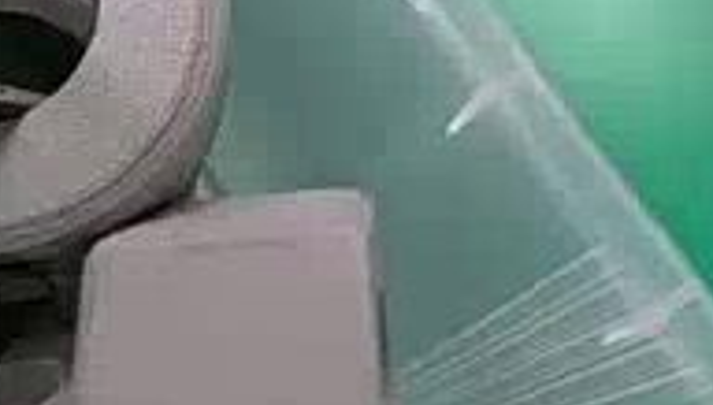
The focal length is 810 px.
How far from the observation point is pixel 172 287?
13.9cm

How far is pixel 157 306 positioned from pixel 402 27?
0.07 m

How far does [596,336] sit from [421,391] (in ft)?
0.25

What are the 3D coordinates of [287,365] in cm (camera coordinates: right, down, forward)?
(-1.1, 2.7, 13.2)

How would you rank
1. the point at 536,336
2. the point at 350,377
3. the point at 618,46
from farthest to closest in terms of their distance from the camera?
the point at 618,46 → the point at 536,336 → the point at 350,377

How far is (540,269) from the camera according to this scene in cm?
15.6

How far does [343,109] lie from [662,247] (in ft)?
0.26

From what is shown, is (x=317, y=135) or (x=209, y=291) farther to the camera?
(x=317, y=135)

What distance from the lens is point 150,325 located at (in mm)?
137

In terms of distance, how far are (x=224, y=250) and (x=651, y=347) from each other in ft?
0.25

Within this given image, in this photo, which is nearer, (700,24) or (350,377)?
(350,377)

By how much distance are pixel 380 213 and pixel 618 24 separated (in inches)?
8.73

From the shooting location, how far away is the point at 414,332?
0.21 metres

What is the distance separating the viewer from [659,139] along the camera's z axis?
34.8cm

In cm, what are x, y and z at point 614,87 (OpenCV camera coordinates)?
(11.5, -5.1, 35.2)

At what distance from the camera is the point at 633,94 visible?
35.3 cm

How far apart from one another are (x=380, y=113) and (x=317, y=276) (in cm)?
5.0

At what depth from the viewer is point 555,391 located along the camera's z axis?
0.17 m

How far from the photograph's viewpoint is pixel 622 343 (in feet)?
0.48

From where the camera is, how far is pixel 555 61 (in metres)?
0.35

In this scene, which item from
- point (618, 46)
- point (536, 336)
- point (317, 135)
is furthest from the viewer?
point (618, 46)

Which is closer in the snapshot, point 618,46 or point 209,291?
point 209,291

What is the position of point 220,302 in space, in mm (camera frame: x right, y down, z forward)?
(-23, 17, 137)
